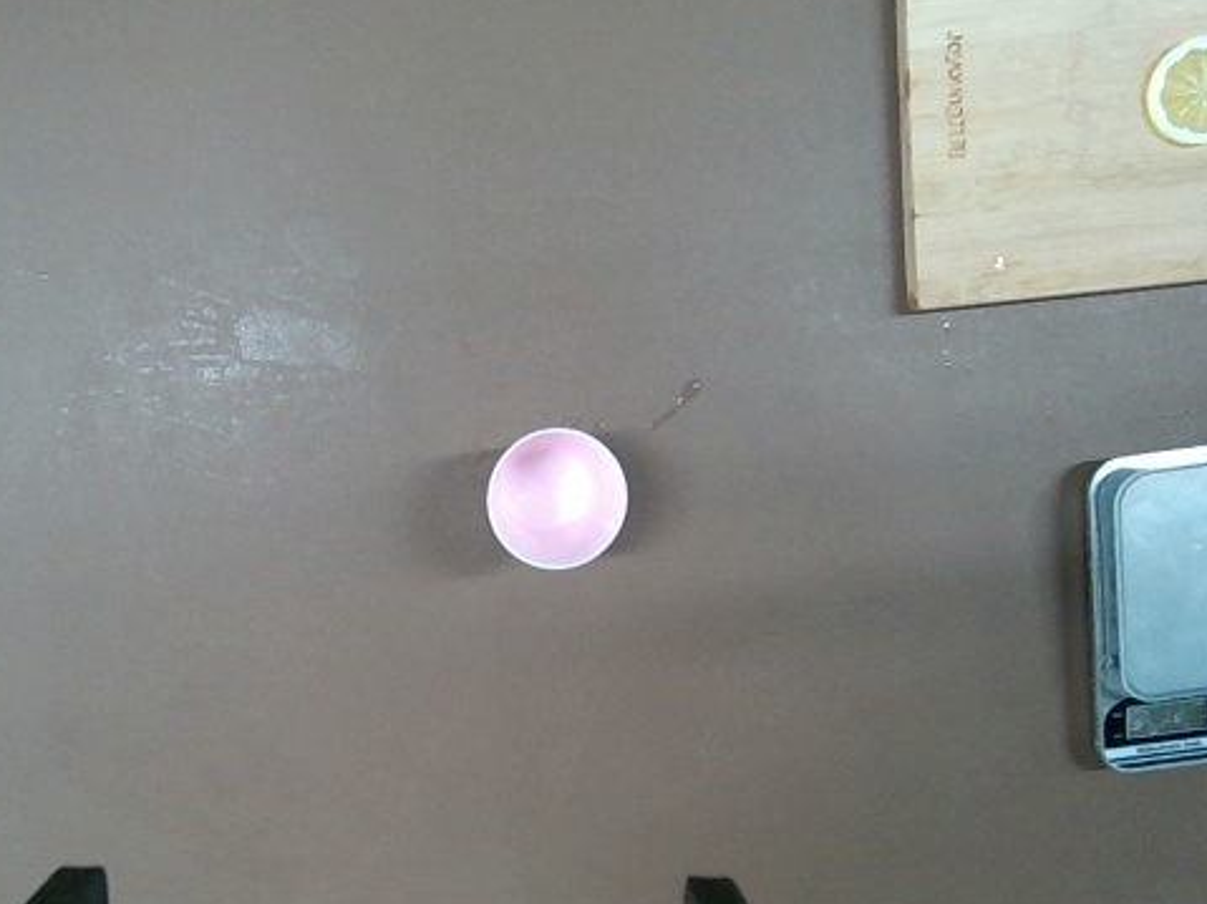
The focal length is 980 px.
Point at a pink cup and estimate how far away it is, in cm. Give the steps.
Position in the image: (560, 494)
Endpoints: (487, 498), (626, 498)
Size in pixels = 626 − 487 = 139 px
True size ≈ 7.8 cm
Depth = focal length × true size ÷ size in pixels = 980 × 7.8 ÷ 139 = 55.0 cm
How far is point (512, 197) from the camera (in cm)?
58.5
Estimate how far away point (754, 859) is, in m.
0.652
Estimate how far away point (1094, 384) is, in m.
0.601
